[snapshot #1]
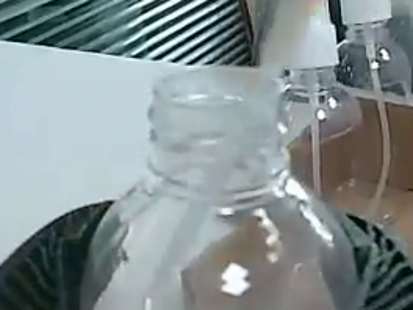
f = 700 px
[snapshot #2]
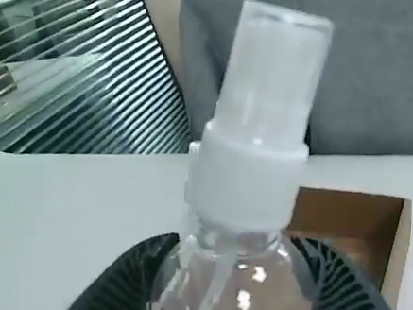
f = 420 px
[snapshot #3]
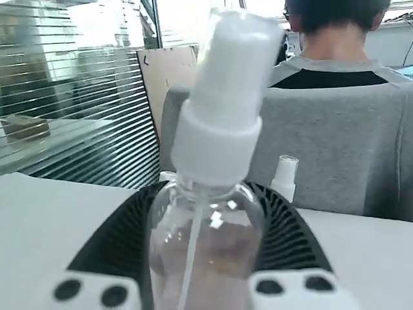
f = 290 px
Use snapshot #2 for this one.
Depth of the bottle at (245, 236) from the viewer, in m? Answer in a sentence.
The bottle at (245, 236) lies at roughly 0.097 metres from the camera.
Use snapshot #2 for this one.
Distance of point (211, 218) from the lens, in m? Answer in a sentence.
The estimated depth of point (211, 218) from the camera is 0.096 metres.
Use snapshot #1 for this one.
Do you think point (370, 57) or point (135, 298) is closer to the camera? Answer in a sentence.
In the depth comparison of point (370, 57) and point (135, 298), the closer one is point (135, 298).
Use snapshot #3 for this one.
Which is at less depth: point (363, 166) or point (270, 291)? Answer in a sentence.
Weighing point (363, 166) against point (270, 291) for camera distance, the nearer is point (270, 291).
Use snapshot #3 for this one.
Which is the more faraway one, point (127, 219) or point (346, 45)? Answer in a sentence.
Of point (127, 219) and point (346, 45), the one sitting further away is point (346, 45).
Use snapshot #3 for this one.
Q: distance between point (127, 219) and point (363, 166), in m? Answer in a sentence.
The distance from point (127, 219) to point (363, 166) is 0.477 metres.
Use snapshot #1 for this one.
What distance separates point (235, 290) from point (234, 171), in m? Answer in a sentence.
A straight line from point (235, 290) to point (234, 171) would be 0.017 metres long.
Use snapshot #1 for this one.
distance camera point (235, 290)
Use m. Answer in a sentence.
Point (235, 290) is at a depth of 0.102 metres.
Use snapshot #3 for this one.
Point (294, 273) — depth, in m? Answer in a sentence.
From where the picture was taken, point (294, 273) is about 0.081 metres away.
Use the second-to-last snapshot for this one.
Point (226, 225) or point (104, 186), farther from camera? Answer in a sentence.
Measured from the camera, the farther of point (226, 225) and point (104, 186) is point (104, 186).
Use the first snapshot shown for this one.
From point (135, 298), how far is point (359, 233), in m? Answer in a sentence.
distance from point (135, 298) to point (359, 233) is roughly 0.039 metres
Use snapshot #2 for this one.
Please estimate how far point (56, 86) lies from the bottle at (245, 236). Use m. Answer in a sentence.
Between point (56, 86) and the bottle at (245, 236), the distance is 1.077 metres.
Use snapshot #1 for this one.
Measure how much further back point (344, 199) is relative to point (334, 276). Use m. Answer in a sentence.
Point (344, 199) sits deeper in the scene than point (334, 276), by 0.295 metres.
